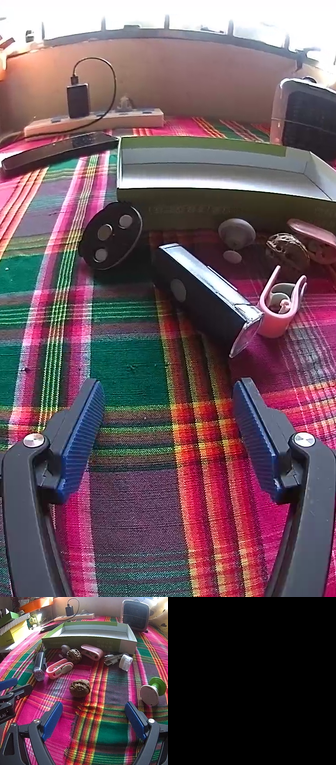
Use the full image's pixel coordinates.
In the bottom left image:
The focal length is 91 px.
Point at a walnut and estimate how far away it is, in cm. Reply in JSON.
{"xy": [80, 688], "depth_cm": 11.7}
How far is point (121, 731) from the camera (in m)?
0.096
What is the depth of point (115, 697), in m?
0.129
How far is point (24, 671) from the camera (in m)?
0.175
